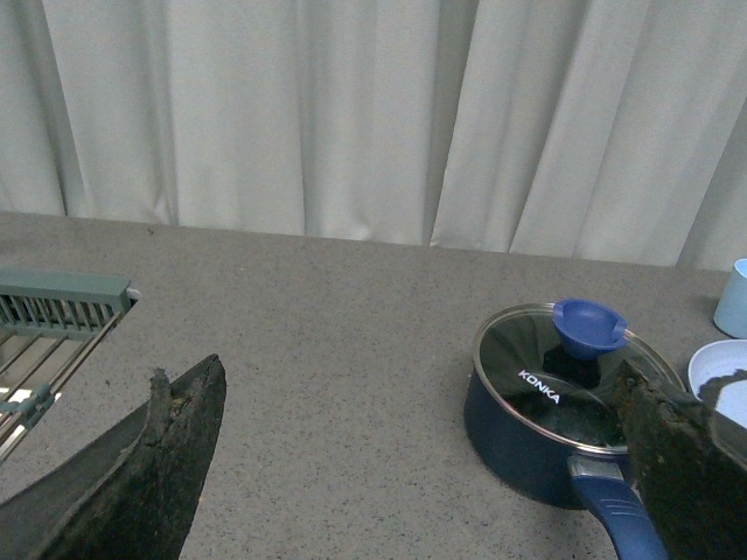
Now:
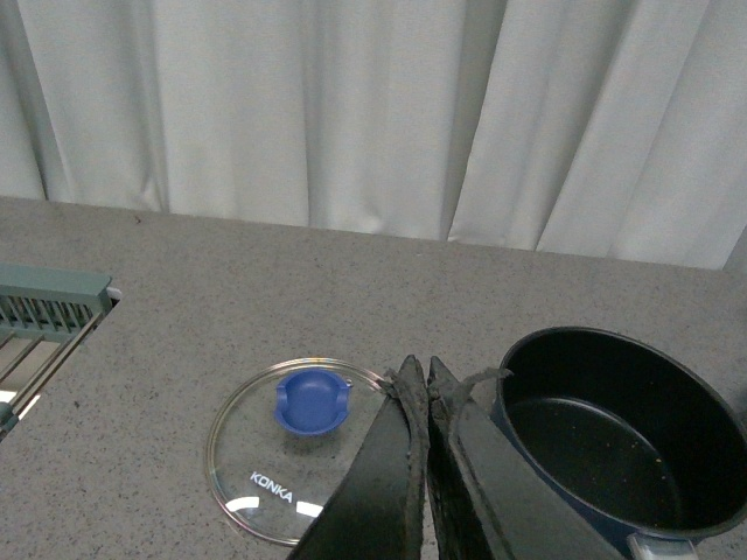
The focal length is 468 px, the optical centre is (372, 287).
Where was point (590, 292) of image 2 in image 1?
[556, 286]
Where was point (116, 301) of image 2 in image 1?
[134, 301]
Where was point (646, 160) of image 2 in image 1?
[599, 170]
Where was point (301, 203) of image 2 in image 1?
[298, 214]
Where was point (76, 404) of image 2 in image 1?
[107, 382]
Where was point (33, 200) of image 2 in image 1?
[54, 216]
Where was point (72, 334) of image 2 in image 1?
[94, 332]
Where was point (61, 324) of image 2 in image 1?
[84, 324]
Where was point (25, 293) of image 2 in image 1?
[53, 294]
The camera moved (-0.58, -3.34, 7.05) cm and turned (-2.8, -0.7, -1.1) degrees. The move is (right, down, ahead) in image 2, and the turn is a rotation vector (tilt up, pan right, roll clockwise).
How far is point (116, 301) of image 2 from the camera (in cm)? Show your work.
In image 1: (134, 301)
Lens distortion: small
With the camera's turn undone = (134, 301) rotated by (2.8, 0.7, 1.1) degrees = (141, 274)
Disparity in y = 274 - 301 = -27 px
Pixels from centre = 274 - 287 = -13 px
Depth = (focal length × move down - pixels from centre × move ahead) / disparity = (468 × (-3.34) - (-13) × 7.05) / (-27) = (-1563.12 - (-91.65)) / (-27) = -1471.47 / (-27) = 54.5 cm
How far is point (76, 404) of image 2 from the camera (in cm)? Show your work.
In image 1: (107, 382)
Lens distortion: small
With the camera's turn undone = (107, 382) rotated by (2.8, 0.7, 1.1) degrees = (115, 353)
Disparity in y = 353 - 404 = -51 px
Pixels from centre = 353 - 287 = 66 px
Depth = (focal length × move down - pixels from centre × move ahead) / disparity = (468 × (-3.34) - 66 × 7.05) / (-51) = (-1563.12 - 465.3) / (-51) = -2028.42 / (-51) = 39.8 cm
